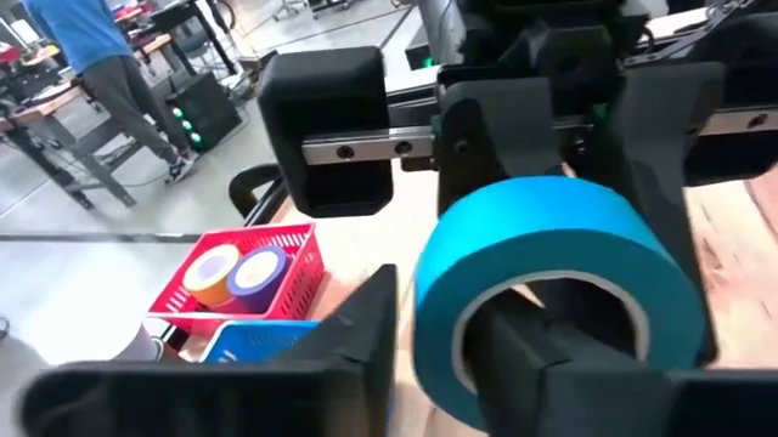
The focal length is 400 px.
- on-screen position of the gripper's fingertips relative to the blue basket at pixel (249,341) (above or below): Above.
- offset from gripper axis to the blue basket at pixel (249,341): 128 millimeters left and 148 millimeters down.
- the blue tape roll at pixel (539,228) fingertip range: 47 millimeters.
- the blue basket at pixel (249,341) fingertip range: 262 millimeters.
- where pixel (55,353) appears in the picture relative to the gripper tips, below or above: Below.
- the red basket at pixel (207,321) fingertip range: 298 millimeters.
